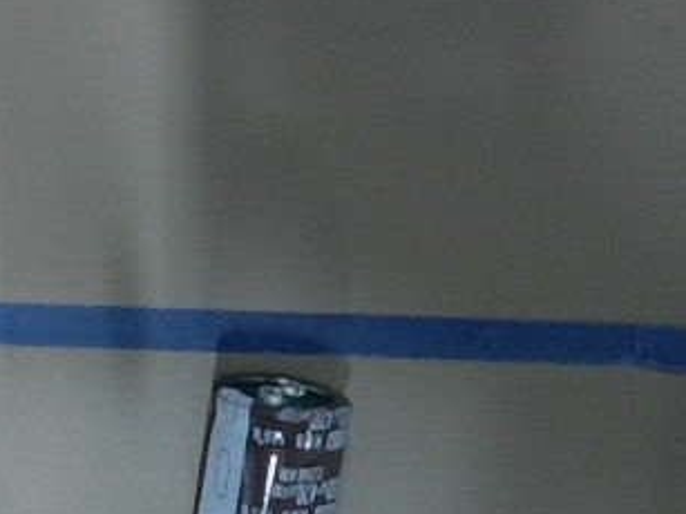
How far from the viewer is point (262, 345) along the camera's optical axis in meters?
0.22

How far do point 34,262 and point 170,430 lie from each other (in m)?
0.05

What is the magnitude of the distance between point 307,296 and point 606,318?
0.06m

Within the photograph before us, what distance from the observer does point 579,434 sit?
0.23 meters

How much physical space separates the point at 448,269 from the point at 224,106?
0.06 m

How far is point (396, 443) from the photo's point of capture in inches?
8.91

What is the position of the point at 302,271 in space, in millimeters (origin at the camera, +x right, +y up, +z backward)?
(-9, -3, -221)

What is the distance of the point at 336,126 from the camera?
217 millimetres

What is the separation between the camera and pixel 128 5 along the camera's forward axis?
0.21 m

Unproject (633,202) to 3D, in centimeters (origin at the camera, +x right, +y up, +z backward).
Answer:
(6.1, 1.1, -22.1)

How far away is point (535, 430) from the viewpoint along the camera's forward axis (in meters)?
0.23

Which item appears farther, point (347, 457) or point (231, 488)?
point (347, 457)

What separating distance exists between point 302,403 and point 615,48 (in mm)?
97

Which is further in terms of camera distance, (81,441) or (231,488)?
(81,441)

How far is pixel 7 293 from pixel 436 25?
0.352 feet

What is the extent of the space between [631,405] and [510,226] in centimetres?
4.7

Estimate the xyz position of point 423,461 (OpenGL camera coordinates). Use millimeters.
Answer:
(17, -45, -227)

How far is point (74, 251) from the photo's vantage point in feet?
0.72

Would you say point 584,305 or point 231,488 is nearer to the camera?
point 231,488

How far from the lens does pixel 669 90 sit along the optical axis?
218 millimetres

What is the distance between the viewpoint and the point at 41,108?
0.705ft
